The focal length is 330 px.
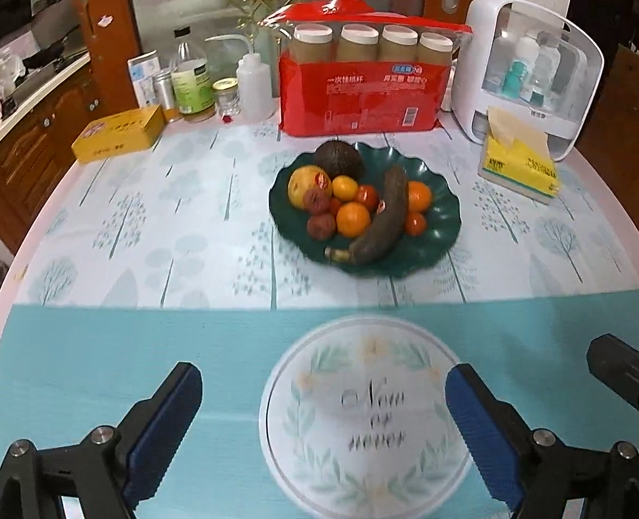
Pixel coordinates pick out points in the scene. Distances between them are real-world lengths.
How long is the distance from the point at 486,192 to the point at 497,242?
106 mm

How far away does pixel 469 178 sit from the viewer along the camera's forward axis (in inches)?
18.90

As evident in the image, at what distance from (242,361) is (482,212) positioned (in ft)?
1.23

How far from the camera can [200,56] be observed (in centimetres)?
50.7

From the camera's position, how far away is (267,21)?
14.60 inches

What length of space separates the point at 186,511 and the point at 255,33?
0.79 m

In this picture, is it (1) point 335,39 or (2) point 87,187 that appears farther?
(2) point 87,187

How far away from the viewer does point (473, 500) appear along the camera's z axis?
0.21m

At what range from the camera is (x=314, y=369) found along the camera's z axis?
29.6 centimetres

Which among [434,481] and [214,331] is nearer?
[434,481]

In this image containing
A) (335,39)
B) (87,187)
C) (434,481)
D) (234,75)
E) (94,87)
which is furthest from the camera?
(94,87)

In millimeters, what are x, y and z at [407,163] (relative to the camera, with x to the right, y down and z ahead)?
(130, -142, 463)

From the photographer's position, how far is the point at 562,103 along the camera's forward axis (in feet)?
1.44

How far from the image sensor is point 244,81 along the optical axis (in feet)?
1.70

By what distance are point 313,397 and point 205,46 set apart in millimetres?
597

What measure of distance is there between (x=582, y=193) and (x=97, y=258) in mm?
827

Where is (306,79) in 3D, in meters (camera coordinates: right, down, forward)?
(-0.019, -0.263, 0.433)

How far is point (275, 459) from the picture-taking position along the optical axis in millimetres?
243

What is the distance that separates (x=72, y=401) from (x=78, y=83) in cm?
180.7

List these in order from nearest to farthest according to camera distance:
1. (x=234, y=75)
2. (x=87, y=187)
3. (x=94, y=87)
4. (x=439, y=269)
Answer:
(x=439, y=269)
(x=87, y=187)
(x=234, y=75)
(x=94, y=87)

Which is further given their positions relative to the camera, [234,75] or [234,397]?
[234,75]

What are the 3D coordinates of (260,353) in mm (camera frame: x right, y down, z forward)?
(-57, 90, 306)

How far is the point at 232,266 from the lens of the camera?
36.9 centimetres
